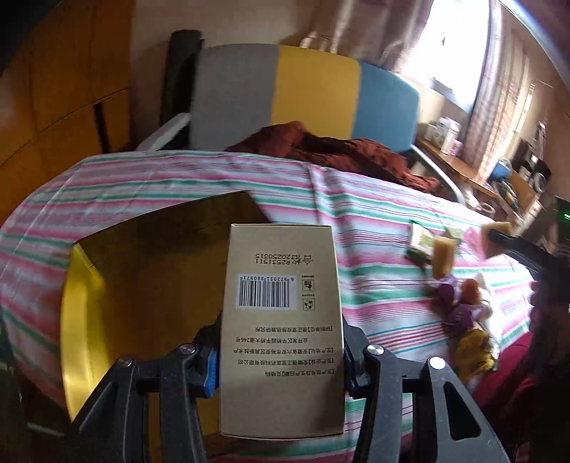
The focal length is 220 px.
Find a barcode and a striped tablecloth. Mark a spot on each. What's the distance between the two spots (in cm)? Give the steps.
Barcode: at (281, 285), depth ≈ 9.1 cm
Striped tablecloth: at (374, 221), depth ≈ 38.8 cm
Offset in the image plane ≈ 19.1 cm
Depth offset = 38.8 - 9.1 = 29.7 cm
Total distance = √(offset in the image plane² + depth offset²) = √(19.1² + 29.7²) = 35.3 cm
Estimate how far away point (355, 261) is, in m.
0.317
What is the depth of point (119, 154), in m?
0.473
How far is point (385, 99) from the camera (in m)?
0.798
